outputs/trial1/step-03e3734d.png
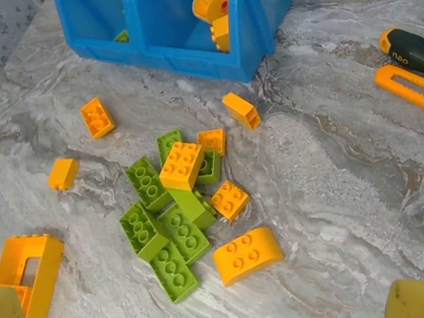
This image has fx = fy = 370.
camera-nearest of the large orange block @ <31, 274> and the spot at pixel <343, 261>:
the spot at pixel <343, 261>
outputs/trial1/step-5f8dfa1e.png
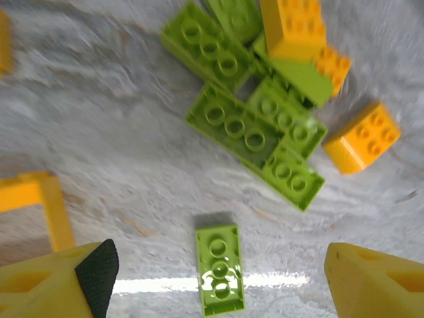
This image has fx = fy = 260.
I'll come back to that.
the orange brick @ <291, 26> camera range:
15.3 cm
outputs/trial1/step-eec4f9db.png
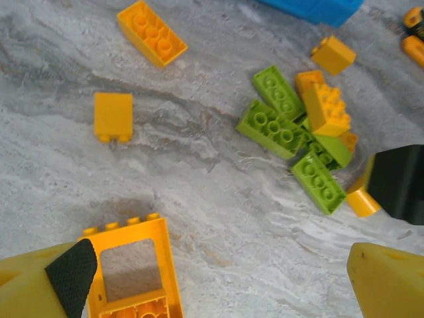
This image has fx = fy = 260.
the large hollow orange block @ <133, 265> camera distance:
21.9 cm
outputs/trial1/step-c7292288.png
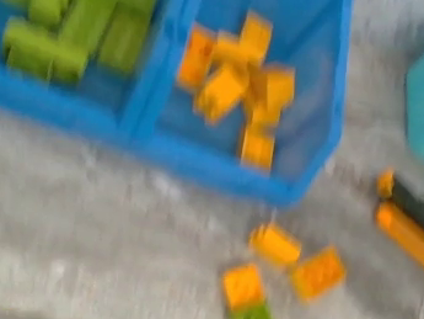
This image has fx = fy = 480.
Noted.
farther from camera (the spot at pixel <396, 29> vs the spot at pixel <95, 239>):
the spot at pixel <396, 29>
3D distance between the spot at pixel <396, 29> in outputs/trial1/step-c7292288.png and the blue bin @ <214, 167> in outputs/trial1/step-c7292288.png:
37.2 cm
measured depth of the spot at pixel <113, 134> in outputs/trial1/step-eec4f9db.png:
22.3 cm
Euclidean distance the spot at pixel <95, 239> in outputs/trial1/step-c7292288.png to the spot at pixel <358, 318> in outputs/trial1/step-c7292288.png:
26.2 cm
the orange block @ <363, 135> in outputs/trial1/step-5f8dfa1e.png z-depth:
20.0 cm
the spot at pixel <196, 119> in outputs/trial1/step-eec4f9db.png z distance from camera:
26.3 cm
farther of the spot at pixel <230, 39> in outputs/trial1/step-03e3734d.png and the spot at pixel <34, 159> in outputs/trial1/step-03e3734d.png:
the spot at pixel <34, 159> in outputs/trial1/step-03e3734d.png
